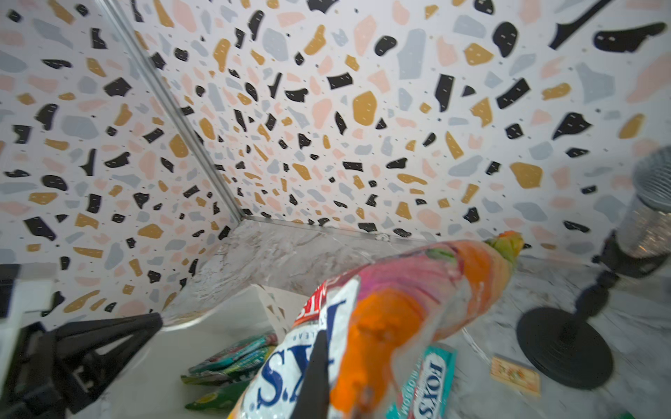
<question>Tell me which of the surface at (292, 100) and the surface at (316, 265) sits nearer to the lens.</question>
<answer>The surface at (292, 100) is closest.</answer>
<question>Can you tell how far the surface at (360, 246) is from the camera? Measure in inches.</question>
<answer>About 25.6 inches.</answer>
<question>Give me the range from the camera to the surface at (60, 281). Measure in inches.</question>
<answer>21.2 inches, roughly.</answer>
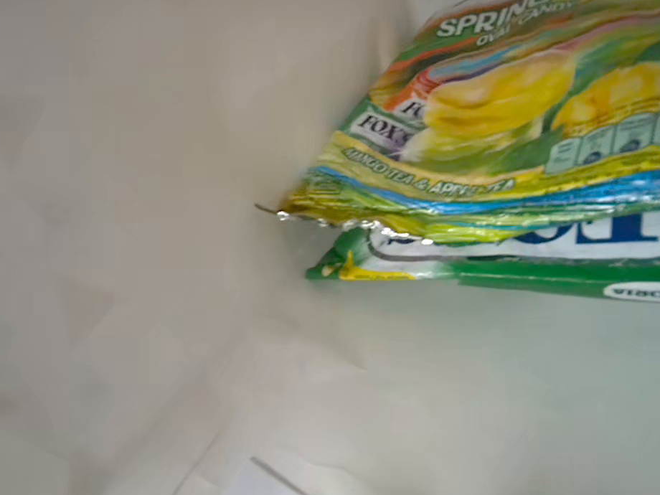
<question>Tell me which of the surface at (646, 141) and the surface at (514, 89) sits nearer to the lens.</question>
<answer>The surface at (646, 141) is closest.</answer>
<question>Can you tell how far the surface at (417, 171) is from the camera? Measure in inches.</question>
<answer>About 7.7 inches.</answer>
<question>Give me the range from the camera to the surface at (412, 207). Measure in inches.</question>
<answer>7.3 inches, roughly.</answer>
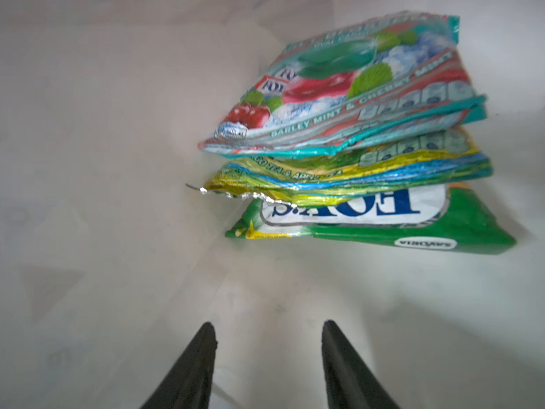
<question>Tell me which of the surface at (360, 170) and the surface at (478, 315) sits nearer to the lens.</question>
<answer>The surface at (360, 170) is closest.</answer>
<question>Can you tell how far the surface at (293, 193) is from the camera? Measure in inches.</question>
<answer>About 5.3 inches.</answer>
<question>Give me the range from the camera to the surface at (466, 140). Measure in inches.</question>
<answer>3.9 inches, roughly.</answer>
